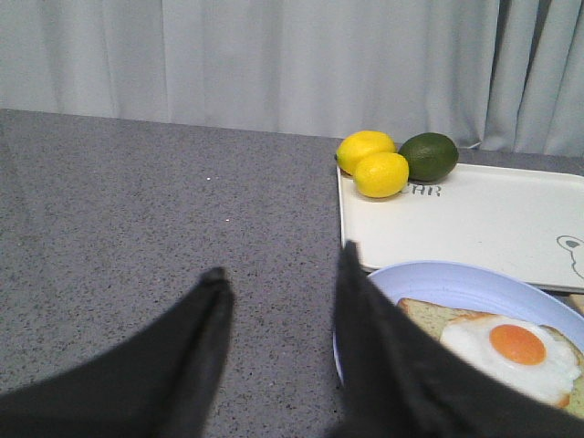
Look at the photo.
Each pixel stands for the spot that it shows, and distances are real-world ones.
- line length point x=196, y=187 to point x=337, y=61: 29.9 cm
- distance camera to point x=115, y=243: 46.9 cm
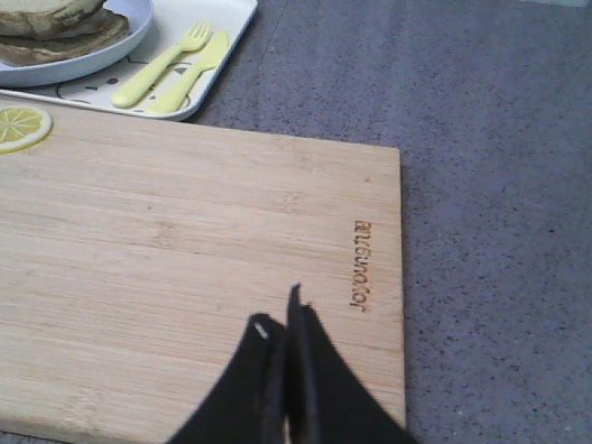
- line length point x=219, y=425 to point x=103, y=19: 49.4 cm
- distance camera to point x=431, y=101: 49.5 cm
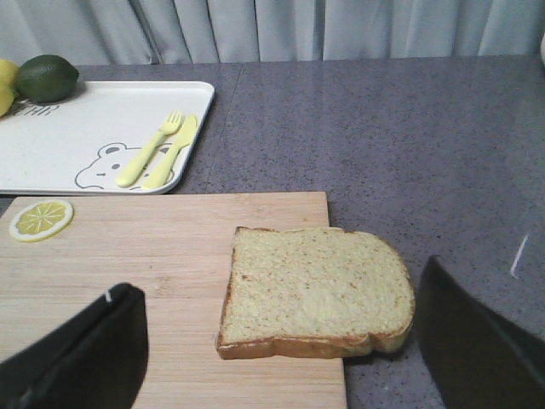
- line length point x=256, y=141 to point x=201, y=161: 7.7 cm
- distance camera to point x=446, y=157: 49.5 cm
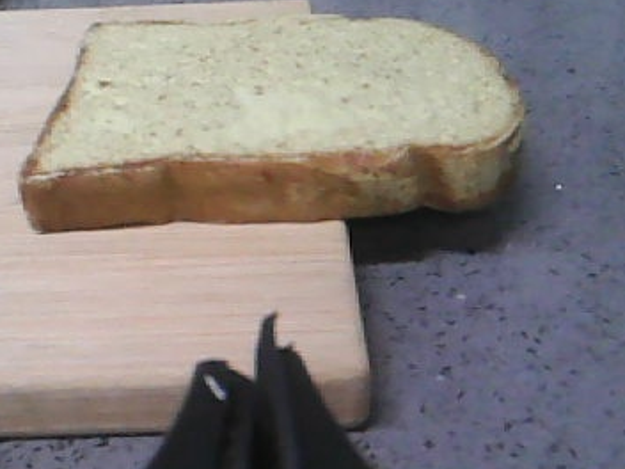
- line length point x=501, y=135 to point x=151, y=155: 9.7 cm
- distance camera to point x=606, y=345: 22.6 cm
